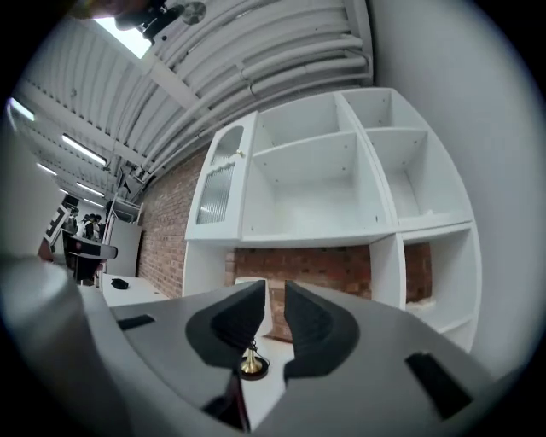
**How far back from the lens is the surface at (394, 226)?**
It's 0.236 metres away.

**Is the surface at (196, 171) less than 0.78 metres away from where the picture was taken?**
No

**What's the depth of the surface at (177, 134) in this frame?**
It's about 1.321 metres away.

